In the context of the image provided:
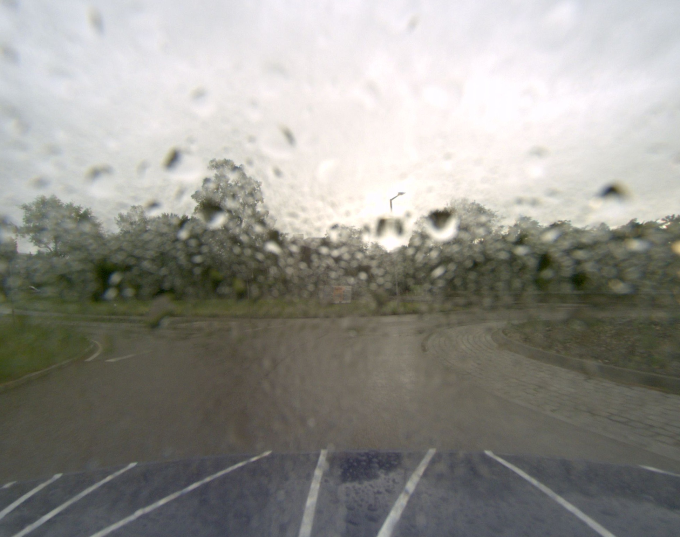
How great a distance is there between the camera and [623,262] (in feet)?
102

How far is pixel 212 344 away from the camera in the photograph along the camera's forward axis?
420 inches

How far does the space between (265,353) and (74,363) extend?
444 cm

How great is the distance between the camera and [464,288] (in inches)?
1936

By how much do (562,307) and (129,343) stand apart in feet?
90.4

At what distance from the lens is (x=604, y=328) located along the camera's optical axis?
9.76m

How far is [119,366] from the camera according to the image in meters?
7.20

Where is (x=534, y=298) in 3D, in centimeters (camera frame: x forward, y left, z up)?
(3567, -2098, -334)

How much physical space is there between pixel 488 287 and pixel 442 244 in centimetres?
915

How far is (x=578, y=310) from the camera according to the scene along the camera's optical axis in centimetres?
2171

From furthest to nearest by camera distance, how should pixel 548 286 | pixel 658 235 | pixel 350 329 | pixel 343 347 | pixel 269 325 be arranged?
pixel 548 286, pixel 658 235, pixel 269 325, pixel 350 329, pixel 343 347

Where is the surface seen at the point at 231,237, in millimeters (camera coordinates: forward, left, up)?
(47059, 16287, 4542)

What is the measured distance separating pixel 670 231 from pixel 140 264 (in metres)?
62.6

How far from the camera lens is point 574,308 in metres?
23.7

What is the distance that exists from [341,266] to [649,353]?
214ft

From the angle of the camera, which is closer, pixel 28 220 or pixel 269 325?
pixel 269 325

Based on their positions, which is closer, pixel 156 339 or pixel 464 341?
pixel 464 341

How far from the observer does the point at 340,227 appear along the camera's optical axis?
70.1 metres

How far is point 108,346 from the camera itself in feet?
34.2

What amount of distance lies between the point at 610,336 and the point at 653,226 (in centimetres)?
2902

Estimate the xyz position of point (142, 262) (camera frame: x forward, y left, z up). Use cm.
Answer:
(4722, 3013, 81)

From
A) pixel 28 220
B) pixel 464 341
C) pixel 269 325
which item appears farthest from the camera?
pixel 28 220

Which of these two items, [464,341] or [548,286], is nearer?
[464,341]
